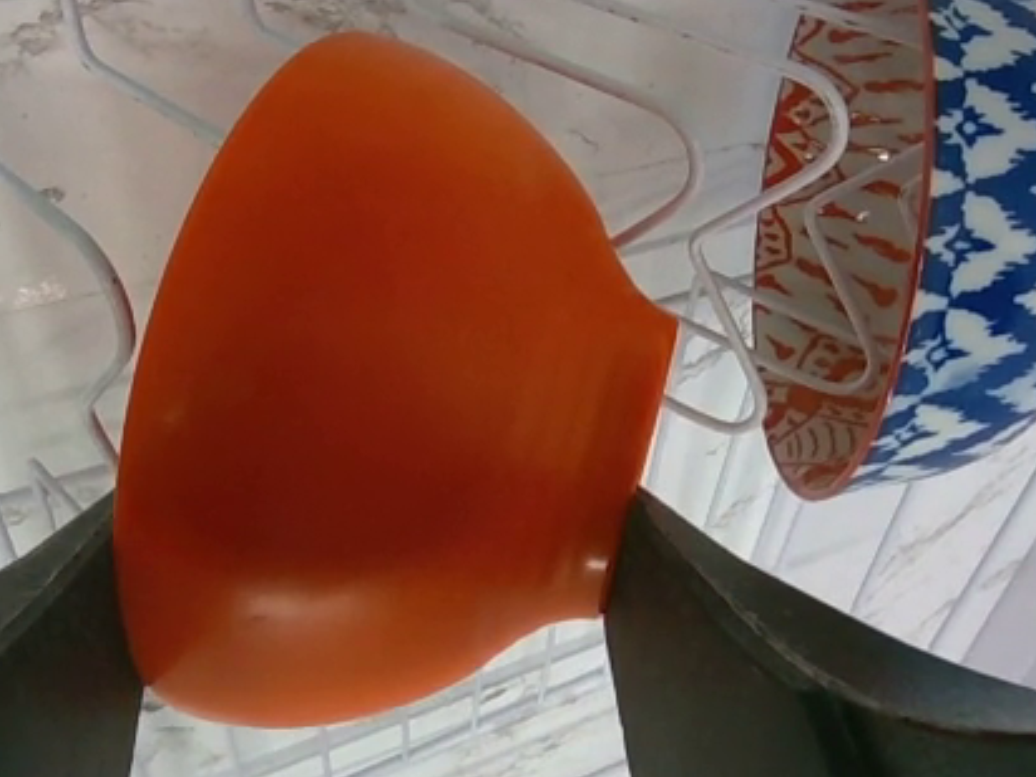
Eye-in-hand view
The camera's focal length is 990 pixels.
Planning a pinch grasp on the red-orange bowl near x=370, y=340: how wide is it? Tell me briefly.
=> Around 6.7 centimeters, I'd say.
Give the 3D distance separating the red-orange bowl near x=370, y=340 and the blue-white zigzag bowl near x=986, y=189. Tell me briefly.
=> Roughly 10.4 centimeters in a straight line.
